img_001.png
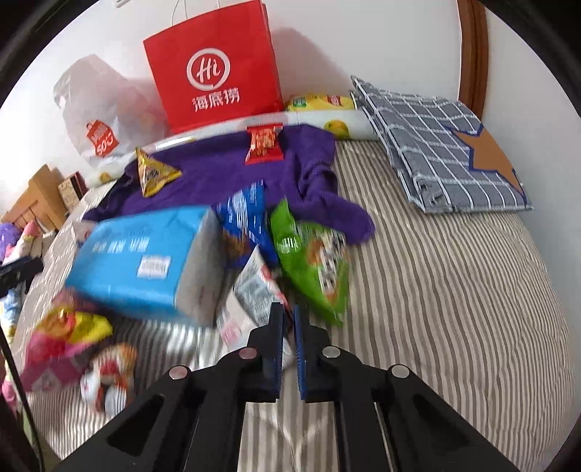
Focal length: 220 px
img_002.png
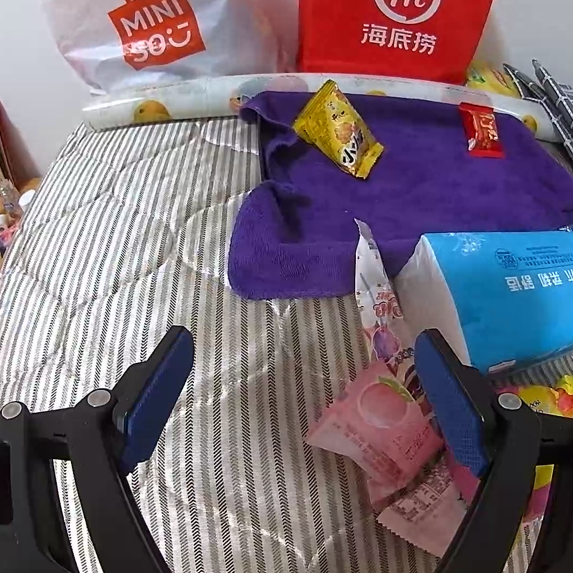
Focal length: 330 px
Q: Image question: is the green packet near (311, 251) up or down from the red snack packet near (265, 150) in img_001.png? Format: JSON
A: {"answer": "down"}
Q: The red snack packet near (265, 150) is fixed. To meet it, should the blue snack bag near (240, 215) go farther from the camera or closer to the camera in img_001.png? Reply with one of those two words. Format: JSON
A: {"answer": "farther"}
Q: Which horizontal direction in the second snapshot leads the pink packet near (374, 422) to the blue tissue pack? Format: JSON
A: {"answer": "right"}
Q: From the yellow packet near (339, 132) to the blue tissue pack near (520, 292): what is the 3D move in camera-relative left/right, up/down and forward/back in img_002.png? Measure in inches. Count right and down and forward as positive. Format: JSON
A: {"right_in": 3.5, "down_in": 4.8, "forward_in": -4.7}
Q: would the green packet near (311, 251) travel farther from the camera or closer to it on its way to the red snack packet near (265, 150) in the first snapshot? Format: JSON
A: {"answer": "farther"}
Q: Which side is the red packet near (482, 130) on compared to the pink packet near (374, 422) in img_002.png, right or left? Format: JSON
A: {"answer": "right"}
